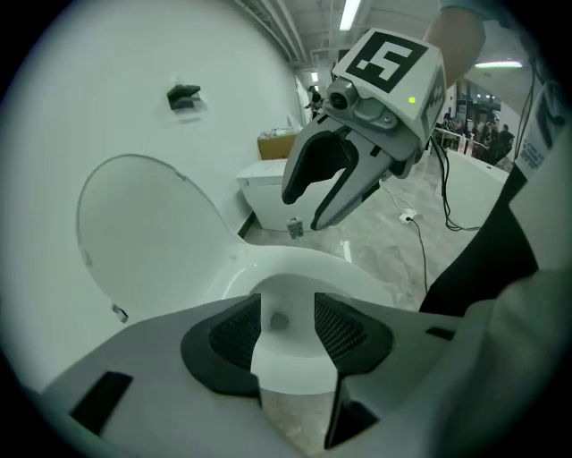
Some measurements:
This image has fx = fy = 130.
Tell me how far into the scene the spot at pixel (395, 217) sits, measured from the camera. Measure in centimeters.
94.3 centimeters
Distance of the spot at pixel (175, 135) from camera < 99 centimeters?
yes
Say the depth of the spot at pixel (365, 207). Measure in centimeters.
110.4 centimeters
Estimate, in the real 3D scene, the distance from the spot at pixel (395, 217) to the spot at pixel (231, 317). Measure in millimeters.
1281 millimeters
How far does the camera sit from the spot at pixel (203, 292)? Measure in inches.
12.6 inches
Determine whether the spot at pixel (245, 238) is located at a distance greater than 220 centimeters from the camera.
no
